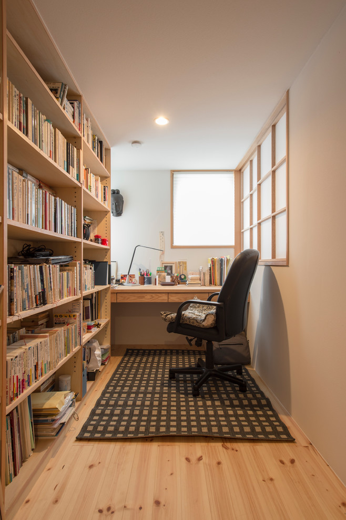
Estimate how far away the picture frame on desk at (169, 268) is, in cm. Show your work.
Endpoints: (161, 264), (176, 264)
Physical span ≈ 19.6 cm
Apparent span = 176 - 161 = 15 px
Focal length ≈ 280 px
Depth = focal length * physical span / apparent span = 280 * 19.6 / 15 = 365.9 cm
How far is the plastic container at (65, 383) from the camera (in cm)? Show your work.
Endpoints: (64, 374), (64, 391)
Physical span ≈ 11.3 cm
Apparent span = 391 - 374 = 17 px
Depth = focal length * physical span / apparent span = 280 * 11.3 / 17 = 186.1 cm
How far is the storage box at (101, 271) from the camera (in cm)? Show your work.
Endpoints: (100, 261), (100, 285)
Physical span ≈ 23.4 cm
Apparent span = 285 - 261 = 24 px
Depth = focal length * physical span / apparent span = 280 * 23.4 / 24 = 273.0 cm
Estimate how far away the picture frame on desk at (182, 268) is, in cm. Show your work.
Endpoints: (182, 260), (182, 274)
Physical span ≈ 17.0 cm
Apparent span = 274 - 260 = 14 px
Depth = focal length * physical span / apparent span = 280 * 17.0 / 14 = 340.0 cm
